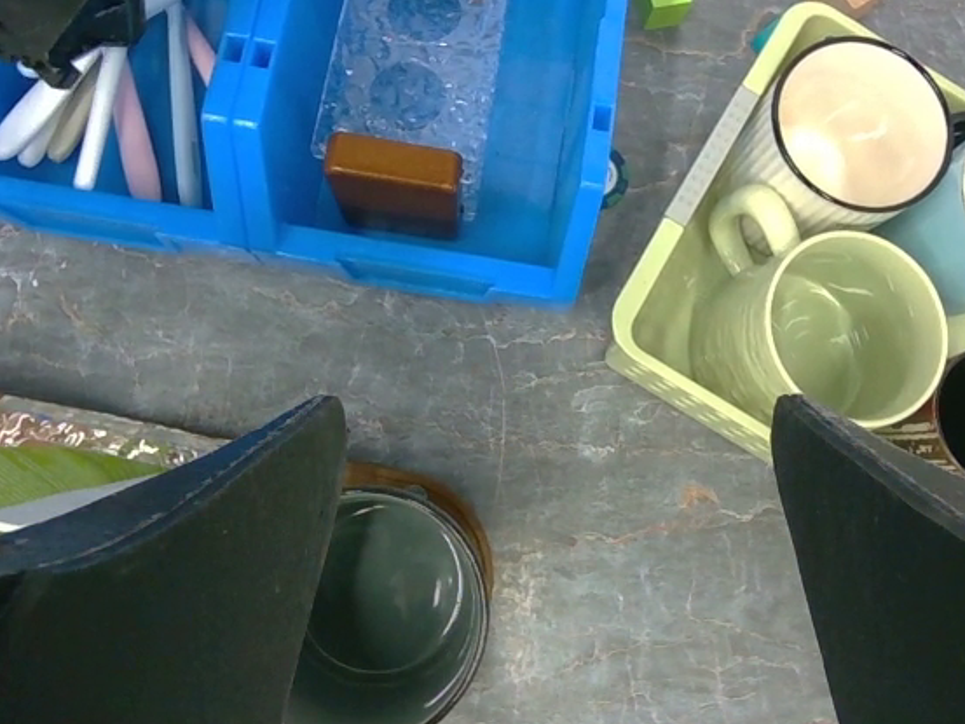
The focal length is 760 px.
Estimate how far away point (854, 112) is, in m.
0.355
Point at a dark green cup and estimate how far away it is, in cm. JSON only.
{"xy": [388, 609], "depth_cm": 34.0}
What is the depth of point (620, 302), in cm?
33.2
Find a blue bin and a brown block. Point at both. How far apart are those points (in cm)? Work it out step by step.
Blue bin: pixel (403, 262), depth ~ 34.9 cm
Brown block: pixel (391, 180), depth ~ 33.0 cm
Offset across the image ~ 3.4 cm
Depth offset = 34.9 - 33.0 = 1.9 cm
Total distance = sqrt(offset across the image**2 + depth offset**2) = sqrt(3.4**2 + 1.9**2) = 3.9 cm
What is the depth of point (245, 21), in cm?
30.1
